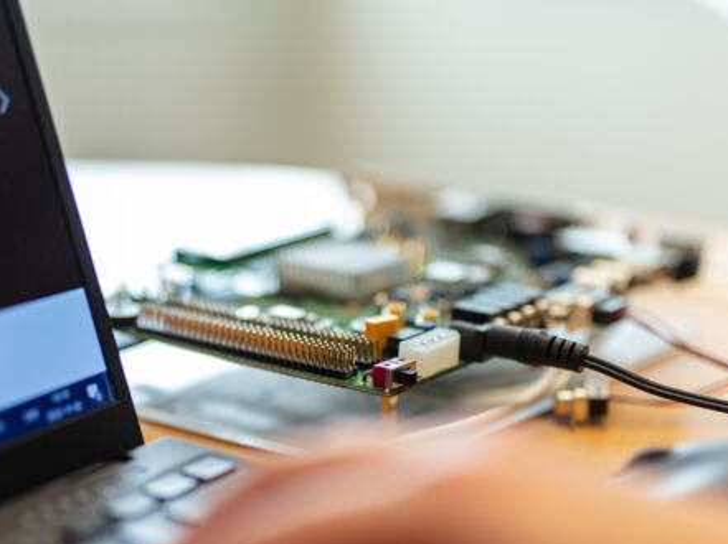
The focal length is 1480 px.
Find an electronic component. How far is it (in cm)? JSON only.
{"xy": [260, 337], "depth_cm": 33.3}
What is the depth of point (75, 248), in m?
0.291
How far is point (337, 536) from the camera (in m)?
0.220
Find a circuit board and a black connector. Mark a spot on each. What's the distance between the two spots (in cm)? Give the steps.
Circuit board: at (401, 295), depth: about 37.7 cm
Black connector: at (520, 347), depth: about 33.5 cm
Difference across the image: about 2.8 cm
Depth difference = 37.7 - 33.5 = 4.2 cm
Distance = sqrt(difference across the image^2 + depth difference^2) = sqrt(2.8^2 + 4.2^2) = 5.0 cm
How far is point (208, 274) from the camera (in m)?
0.399
